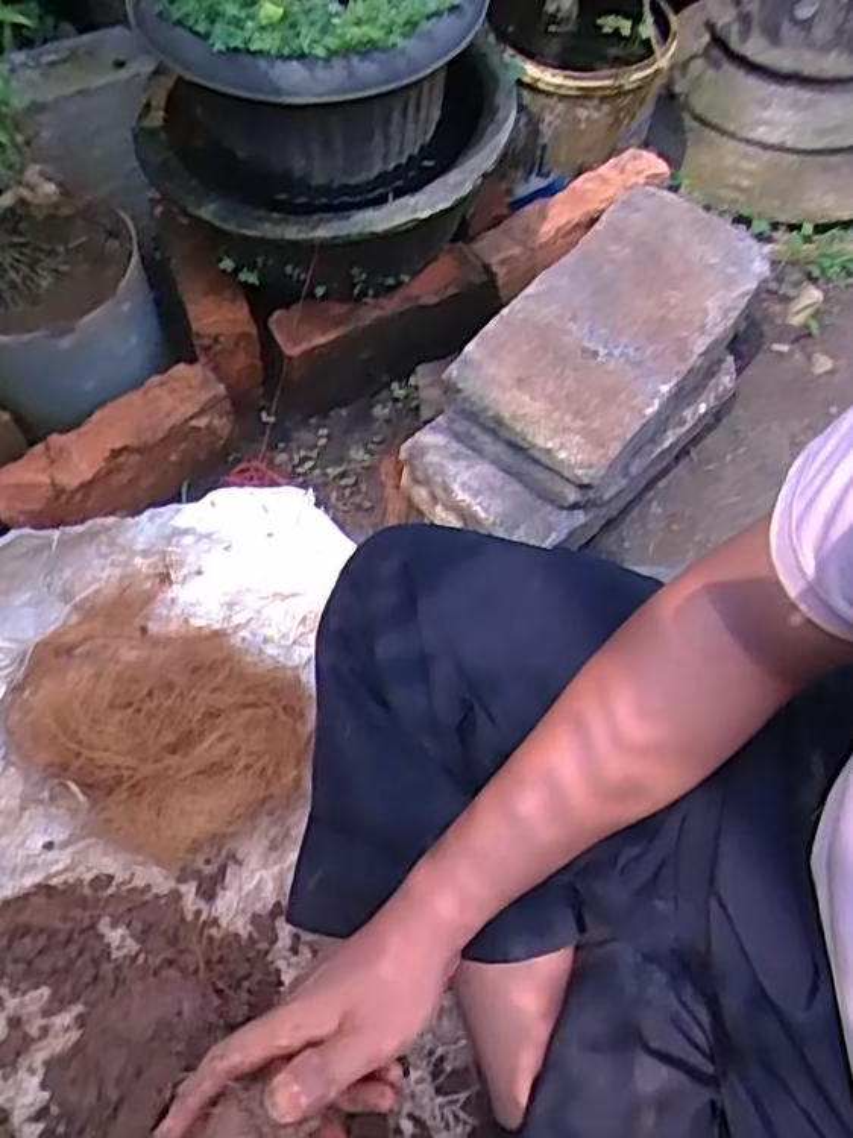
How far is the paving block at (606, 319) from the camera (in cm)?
74.8
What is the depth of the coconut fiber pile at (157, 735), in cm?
65.5
